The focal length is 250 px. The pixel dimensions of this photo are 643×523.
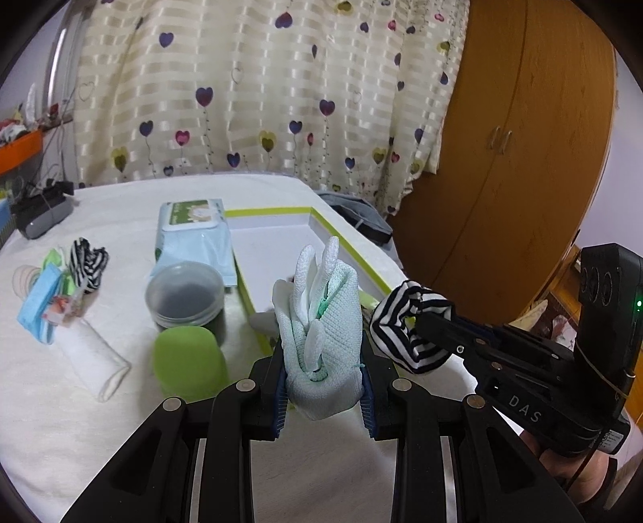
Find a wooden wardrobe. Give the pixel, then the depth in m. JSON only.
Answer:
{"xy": [502, 160], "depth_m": 0.642}

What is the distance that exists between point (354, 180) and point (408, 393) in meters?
0.977

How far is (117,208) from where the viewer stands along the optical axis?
13.38 inches

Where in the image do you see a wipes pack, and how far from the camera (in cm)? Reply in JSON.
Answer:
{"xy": [193, 233], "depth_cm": 22.4}

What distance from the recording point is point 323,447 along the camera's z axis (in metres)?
0.158

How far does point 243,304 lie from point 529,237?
878 mm

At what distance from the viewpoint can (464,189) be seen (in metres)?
0.817

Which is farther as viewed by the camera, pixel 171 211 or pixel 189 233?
pixel 171 211

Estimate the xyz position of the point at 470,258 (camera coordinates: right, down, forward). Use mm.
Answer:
(590, -60, 850)

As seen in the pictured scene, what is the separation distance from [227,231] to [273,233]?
0.414 ft

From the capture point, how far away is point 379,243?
2.539 ft

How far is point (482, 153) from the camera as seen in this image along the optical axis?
2.323 feet

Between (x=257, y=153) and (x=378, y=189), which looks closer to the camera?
(x=257, y=153)

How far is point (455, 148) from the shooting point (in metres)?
0.808

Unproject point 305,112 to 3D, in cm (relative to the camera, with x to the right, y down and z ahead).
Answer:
(-5.1, -51.9, 67.6)

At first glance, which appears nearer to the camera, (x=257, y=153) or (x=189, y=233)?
(x=189, y=233)

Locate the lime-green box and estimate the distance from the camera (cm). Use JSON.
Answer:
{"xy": [354, 257], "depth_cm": 32.6}

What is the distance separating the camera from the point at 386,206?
1056 mm

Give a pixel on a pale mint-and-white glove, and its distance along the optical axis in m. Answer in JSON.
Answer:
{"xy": [321, 322], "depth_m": 0.093}

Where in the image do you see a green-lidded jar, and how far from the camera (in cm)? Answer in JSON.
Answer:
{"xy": [188, 362], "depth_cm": 13.3}

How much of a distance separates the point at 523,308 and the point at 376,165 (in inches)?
31.99

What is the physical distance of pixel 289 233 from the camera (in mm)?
379

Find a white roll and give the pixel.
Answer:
(94, 360)
